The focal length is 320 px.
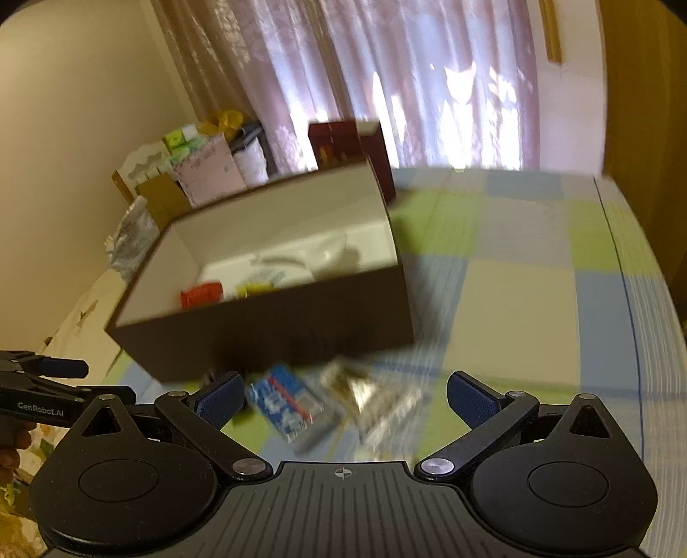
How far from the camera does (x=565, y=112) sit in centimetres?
84.3

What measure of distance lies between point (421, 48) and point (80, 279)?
2.028m

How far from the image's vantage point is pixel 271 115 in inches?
59.58

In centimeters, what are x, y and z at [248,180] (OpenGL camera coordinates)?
(-49.0, 60.0, -153.7)

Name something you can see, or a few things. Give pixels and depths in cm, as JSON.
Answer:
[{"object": "blue packet", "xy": [284, 404], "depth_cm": 29.1}, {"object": "tablecloth", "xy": [537, 279], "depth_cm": 34.5}]

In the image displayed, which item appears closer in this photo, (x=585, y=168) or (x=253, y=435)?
(x=253, y=435)

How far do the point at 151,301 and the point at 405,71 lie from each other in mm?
1381

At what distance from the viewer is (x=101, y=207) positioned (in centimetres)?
134.2

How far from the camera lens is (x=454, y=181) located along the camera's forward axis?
55.0 centimetres

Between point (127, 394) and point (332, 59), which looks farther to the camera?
point (332, 59)

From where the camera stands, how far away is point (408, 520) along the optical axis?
1.67 inches

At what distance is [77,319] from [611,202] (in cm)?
197.0

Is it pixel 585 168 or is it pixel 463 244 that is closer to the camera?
pixel 463 244

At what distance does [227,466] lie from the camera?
0.186 ft

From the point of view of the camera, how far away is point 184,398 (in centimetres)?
8.9

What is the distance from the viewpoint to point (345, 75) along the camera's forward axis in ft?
4.017

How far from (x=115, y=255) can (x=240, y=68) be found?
3.832ft

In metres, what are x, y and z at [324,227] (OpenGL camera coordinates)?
(-0.030, 0.112, -0.509)
